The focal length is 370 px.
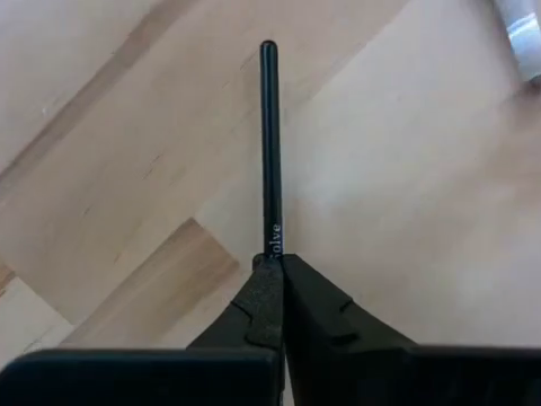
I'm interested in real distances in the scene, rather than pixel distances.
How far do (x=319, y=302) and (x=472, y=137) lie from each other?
0.261ft

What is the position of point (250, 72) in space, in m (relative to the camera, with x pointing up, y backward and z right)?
(0.038, -0.106, -0.006)

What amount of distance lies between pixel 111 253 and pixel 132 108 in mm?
43

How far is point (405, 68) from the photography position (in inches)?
4.43

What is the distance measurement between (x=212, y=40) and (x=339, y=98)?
4.1 cm

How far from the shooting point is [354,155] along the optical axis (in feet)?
0.372

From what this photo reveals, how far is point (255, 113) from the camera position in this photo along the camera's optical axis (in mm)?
108

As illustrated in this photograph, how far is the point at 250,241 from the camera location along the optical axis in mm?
112

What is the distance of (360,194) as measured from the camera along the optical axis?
115 mm

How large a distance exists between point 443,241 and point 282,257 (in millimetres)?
55

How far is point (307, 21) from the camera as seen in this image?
10.7 centimetres

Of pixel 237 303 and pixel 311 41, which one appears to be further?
pixel 311 41

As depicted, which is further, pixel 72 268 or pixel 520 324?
pixel 520 324

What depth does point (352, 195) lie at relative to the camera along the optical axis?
0.115 meters

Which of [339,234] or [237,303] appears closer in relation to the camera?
[237,303]

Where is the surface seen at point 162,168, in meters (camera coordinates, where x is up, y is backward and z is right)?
(0.010, -0.106, -0.032)

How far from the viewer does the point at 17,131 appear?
0.323 ft
